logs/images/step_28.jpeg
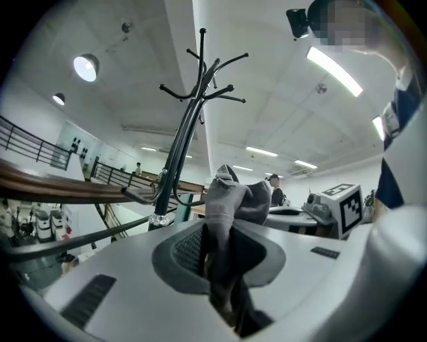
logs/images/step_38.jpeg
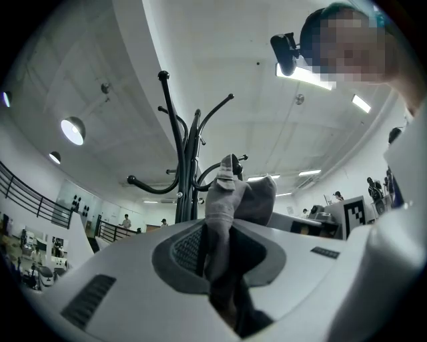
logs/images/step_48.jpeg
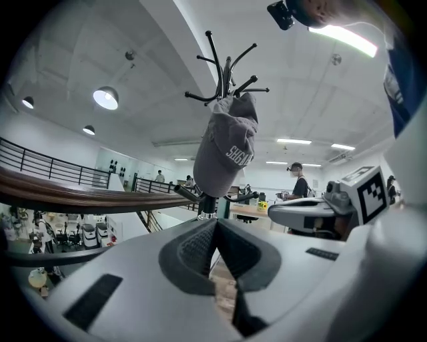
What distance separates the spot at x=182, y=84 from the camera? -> 2.14 metres
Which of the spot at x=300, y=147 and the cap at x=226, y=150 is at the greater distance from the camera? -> the spot at x=300, y=147
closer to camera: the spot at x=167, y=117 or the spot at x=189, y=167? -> the spot at x=167, y=117
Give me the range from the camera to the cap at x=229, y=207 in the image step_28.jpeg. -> 0.10 metres
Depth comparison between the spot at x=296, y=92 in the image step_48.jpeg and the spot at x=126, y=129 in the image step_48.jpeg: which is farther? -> the spot at x=126, y=129 in the image step_48.jpeg
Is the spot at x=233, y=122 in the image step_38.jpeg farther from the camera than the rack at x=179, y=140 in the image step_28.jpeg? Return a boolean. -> true
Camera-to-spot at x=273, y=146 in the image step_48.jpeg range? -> 4.49 metres
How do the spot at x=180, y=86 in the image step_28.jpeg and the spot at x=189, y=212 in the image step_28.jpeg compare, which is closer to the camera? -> the spot at x=189, y=212 in the image step_28.jpeg
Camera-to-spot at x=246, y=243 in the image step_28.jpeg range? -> 0.07 metres
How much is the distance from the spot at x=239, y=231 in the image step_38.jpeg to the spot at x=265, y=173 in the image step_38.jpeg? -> 4.84 metres
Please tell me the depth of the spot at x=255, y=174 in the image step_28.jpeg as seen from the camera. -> 5.75 metres
